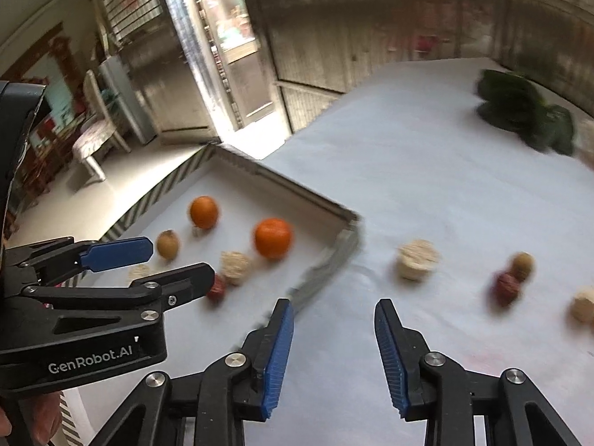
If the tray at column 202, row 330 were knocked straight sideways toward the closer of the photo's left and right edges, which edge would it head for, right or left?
Left
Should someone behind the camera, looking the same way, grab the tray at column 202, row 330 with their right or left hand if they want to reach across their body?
Right
